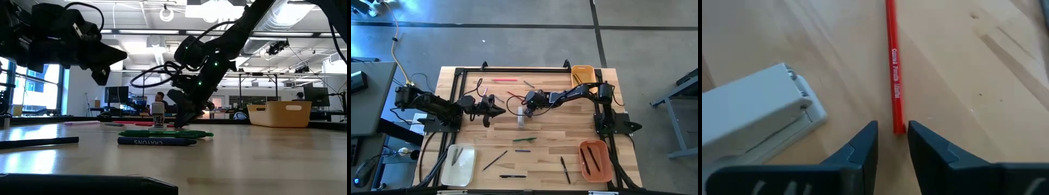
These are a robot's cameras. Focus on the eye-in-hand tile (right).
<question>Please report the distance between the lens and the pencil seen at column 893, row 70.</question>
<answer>12 centimetres</answer>
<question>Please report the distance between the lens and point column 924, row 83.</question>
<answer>12 centimetres</answer>
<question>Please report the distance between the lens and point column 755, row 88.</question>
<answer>8 centimetres</answer>
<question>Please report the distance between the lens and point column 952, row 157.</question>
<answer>6 centimetres</answer>
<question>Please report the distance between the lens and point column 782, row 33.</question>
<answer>13 centimetres</answer>
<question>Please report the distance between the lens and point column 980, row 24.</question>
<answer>13 centimetres</answer>
